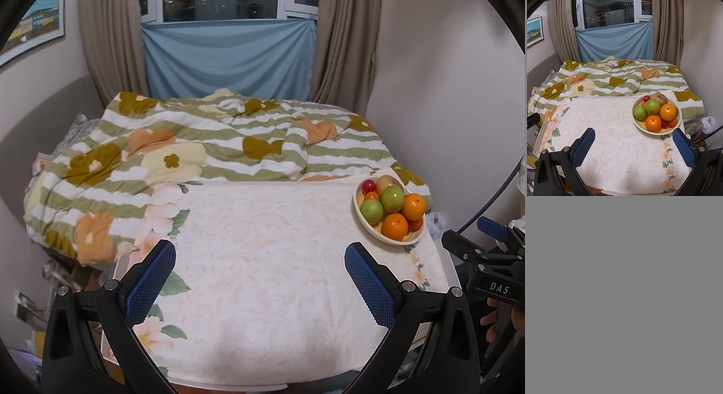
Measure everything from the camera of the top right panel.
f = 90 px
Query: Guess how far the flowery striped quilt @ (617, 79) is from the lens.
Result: 84.0 cm.
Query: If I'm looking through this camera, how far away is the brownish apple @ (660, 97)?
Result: 33.4 cm.
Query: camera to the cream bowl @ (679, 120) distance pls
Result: 28.5 cm.
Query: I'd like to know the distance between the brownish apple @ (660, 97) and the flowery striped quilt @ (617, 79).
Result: 56.9 cm.
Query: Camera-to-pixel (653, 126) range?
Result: 27.7 cm.
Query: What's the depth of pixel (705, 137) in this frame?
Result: 41.5 cm.
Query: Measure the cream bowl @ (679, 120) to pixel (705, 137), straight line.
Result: 42.7 cm.
